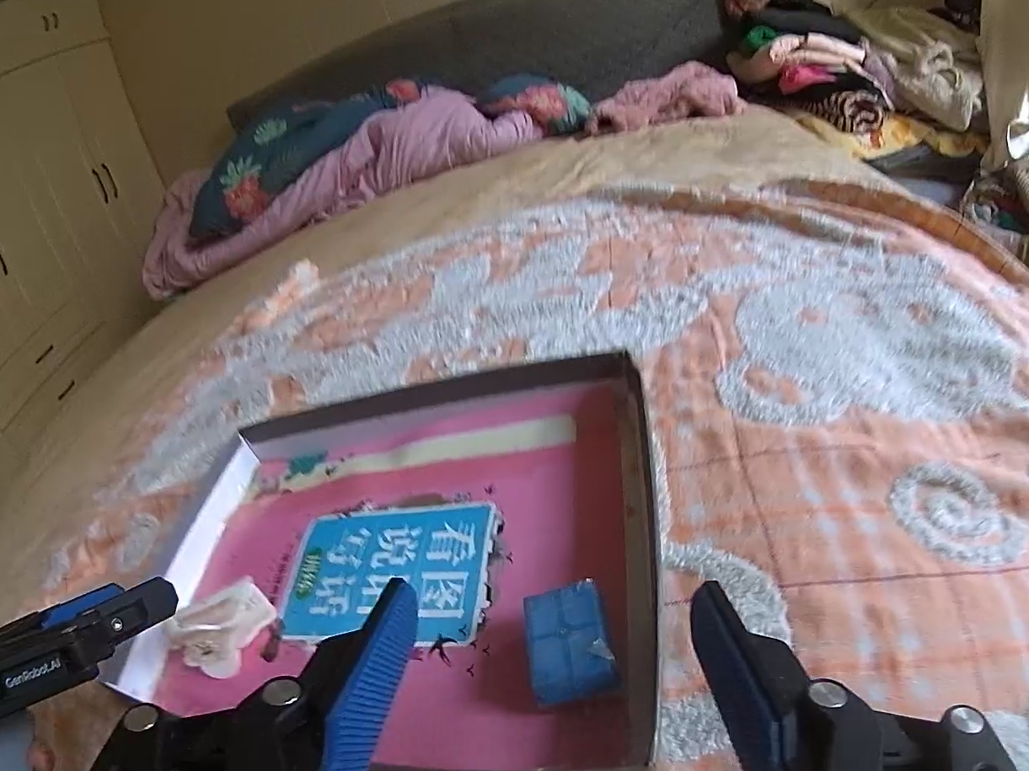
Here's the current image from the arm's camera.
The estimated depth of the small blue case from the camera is 17.5cm.
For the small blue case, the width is 3.0cm.
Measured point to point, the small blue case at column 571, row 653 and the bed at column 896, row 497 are 16.8cm apart.
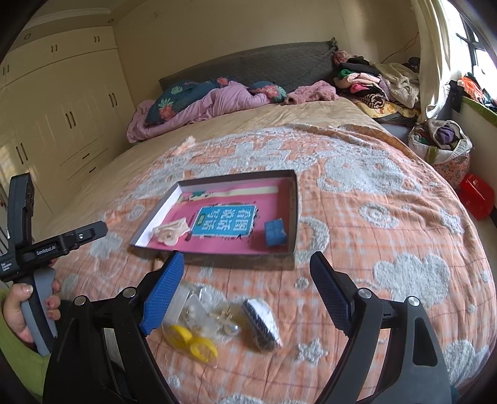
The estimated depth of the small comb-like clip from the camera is 18.2cm.
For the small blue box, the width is 3.0cm.
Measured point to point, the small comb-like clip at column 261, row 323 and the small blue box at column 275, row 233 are 13.4cm apart.
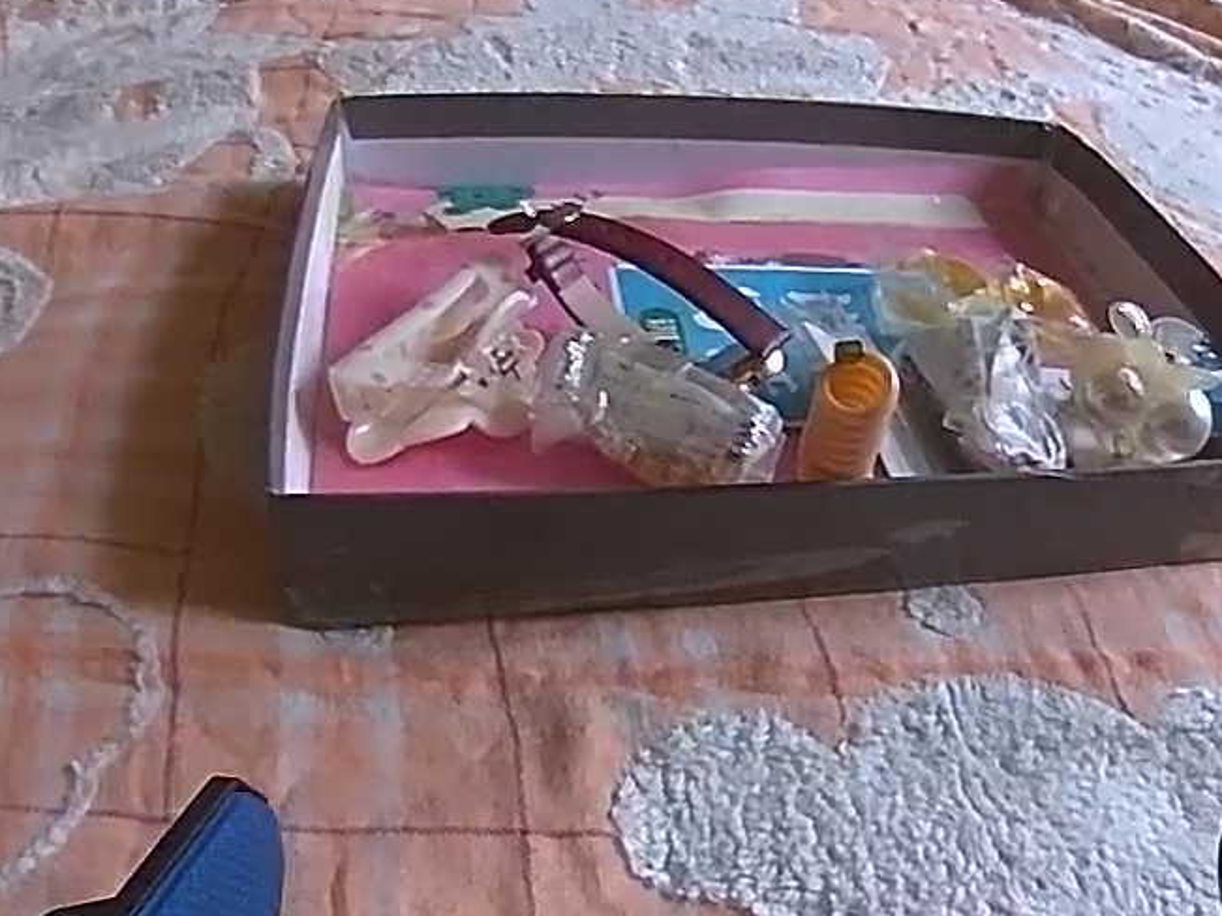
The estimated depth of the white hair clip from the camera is 28.9cm.
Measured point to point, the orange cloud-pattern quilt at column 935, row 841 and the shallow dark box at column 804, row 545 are 7.6cm apart.
